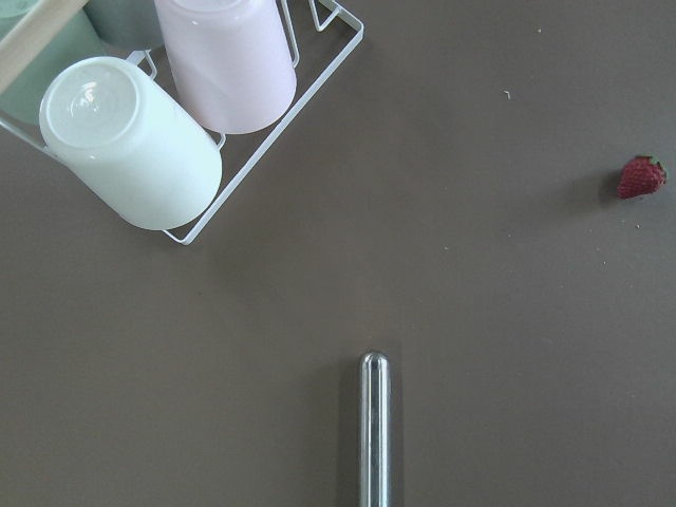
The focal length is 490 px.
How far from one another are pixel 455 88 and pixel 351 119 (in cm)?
9.0

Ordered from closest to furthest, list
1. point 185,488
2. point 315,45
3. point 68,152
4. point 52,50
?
point 68,152, point 52,50, point 185,488, point 315,45

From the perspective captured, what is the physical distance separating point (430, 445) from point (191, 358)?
7.56 inches

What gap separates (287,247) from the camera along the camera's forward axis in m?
0.39

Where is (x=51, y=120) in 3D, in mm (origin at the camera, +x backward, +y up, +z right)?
(-228, 63, -134)

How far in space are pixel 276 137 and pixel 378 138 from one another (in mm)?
82

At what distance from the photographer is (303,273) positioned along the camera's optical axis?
0.38 m

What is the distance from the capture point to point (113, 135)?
0.23 meters

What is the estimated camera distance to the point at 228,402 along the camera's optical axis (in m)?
0.37

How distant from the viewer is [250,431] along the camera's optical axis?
36.9cm

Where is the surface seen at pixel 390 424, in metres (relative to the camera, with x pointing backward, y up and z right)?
(-0.360, -0.123, 0.038)

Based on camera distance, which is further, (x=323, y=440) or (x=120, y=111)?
(x=323, y=440)

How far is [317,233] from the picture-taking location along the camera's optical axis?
0.39 m

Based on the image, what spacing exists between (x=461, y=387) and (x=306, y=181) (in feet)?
0.66

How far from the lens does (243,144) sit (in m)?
0.39

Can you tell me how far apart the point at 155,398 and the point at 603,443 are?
341 mm

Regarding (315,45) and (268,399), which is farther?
(315,45)

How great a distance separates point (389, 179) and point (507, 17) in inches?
6.77

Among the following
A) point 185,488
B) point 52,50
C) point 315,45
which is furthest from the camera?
point 315,45

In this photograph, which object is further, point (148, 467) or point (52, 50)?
point (148, 467)

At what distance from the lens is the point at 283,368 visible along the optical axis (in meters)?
0.38

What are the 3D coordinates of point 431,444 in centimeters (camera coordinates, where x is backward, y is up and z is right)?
(-37.0, -14.1, 7.0)

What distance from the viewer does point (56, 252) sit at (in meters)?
0.38
